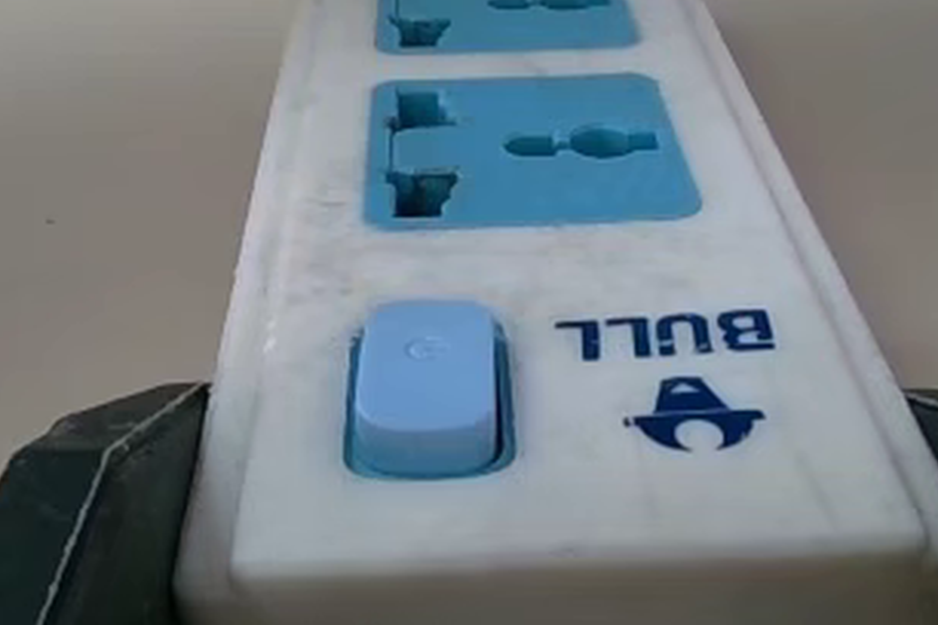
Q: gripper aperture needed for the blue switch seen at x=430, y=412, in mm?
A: 11 mm
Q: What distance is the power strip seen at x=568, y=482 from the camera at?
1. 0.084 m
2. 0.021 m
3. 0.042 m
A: 1
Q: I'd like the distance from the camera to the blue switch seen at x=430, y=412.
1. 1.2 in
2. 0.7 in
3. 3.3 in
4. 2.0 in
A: 3
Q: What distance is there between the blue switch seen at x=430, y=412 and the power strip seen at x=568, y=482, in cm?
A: 1.1 cm
